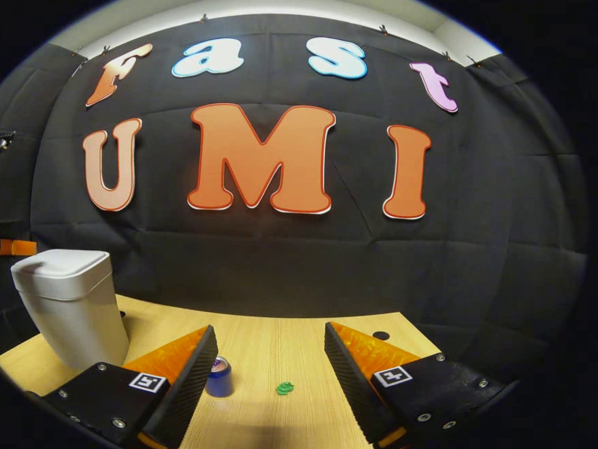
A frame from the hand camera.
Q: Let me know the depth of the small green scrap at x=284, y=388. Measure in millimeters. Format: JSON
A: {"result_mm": 348}
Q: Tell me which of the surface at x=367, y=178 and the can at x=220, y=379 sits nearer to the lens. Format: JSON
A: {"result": "can at x=220, y=379"}
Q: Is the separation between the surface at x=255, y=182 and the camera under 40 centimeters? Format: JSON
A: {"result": false}
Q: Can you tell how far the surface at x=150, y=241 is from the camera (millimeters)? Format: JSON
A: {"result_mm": 548}
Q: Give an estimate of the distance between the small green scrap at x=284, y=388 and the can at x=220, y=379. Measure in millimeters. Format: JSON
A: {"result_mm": 164}
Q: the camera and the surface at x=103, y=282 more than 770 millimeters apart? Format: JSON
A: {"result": false}
